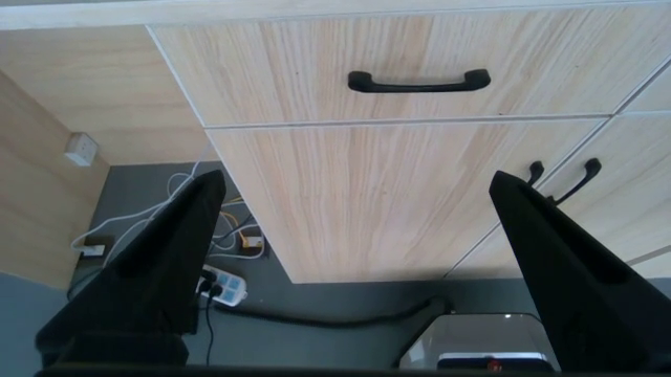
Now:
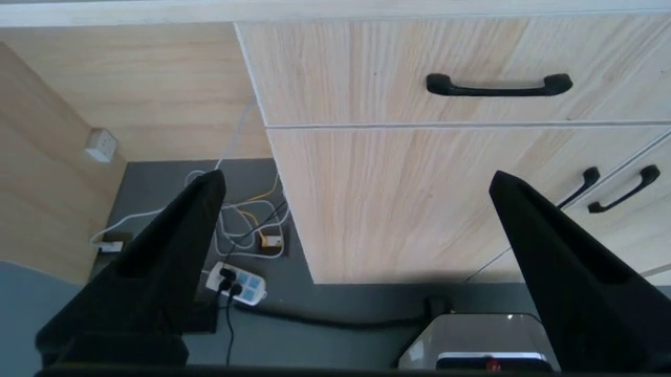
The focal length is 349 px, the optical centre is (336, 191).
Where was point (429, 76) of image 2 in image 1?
[350, 74]
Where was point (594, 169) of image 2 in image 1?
[539, 163]
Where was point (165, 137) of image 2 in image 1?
[144, 141]
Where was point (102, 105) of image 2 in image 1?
[79, 110]
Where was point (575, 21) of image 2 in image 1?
[478, 18]
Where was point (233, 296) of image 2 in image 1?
[213, 297]
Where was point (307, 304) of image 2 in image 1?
[286, 303]
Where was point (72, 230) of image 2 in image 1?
[52, 235]
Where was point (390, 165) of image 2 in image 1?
[336, 163]
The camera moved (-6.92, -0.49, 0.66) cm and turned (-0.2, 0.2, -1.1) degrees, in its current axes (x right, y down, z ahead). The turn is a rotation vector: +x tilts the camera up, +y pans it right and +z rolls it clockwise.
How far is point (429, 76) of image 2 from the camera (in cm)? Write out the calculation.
Same point in image 1: (350, 74)
Lens distortion: small
Without the rotation = (350, 74) rotated by (0.2, -0.2, 1.1) degrees = (351, 73)
Parallax in x = 351 - 429 = -78 px
Pixels from centre = 351 - 336 = 15 px
Depth = (focal length * move right - pixels from centre * move ahead) / parallax = (349 * (-6.92) - 15 * 0.66) / (-78) = (-2415.08 - 9.9) / (-78) = -2424.98 / (-78) = 31.1 cm
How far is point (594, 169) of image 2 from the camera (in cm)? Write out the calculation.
Same point in image 1: (539, 163)
Lens distortion: small
Without the rotation = (539, 163) rotated by (0.2, -0.2, 1.1) degrees = (538, 166)
Parallax in x = 538 - 594 = -56 px
Pixels from centre = 538 - 336 = 202 px
Depth = (focal length * move right - pixels from centre * move ahead) / parallax = (349 * (-6.92) - 202 * 0.66) / (-56) = (-2415.08 - 133.32) / (-56) = -2548.4 / (-56) = 45.5 cm
